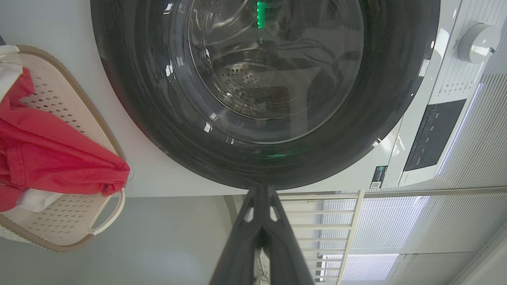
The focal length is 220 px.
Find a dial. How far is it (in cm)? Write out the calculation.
Location: (476, 42)
Edges: (473, 63), (483, 23)
Apparent size = √((483 − 473)² + (63 − 23)²) = 41 px
Real size ≈ 5.7 cm
Distance from the camera = focal length × real size / apparent size = 220 × 5.7 / 41 = 30.6 cm
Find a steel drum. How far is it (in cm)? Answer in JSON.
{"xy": [252, 85], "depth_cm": 39.9}
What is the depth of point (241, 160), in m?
0.42
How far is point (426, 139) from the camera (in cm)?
42.7
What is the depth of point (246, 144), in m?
0.41
